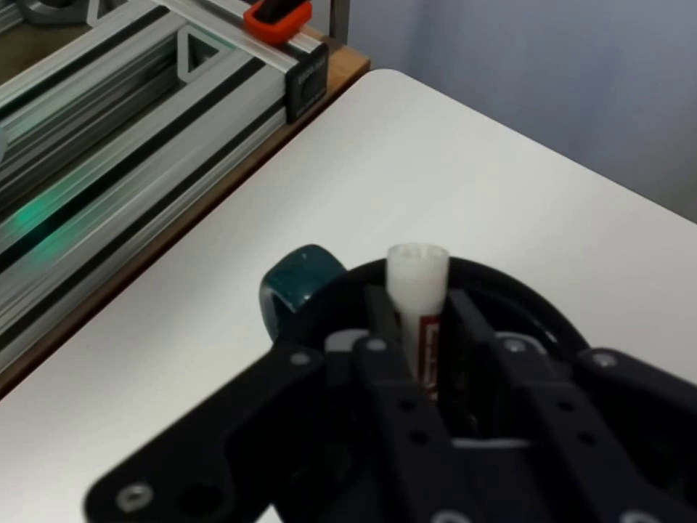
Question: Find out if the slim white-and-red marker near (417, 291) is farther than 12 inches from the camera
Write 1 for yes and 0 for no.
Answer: 0

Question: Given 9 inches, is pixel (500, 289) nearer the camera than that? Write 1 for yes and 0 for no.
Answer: 1

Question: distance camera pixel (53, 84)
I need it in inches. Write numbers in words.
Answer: Eleven inches

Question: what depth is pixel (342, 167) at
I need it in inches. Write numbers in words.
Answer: Twelve inches

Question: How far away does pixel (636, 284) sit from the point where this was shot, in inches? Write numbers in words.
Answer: Eleven inches

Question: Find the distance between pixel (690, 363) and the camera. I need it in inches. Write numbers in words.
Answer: Eleven inches

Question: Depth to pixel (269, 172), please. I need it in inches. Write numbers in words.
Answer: Twelve inches

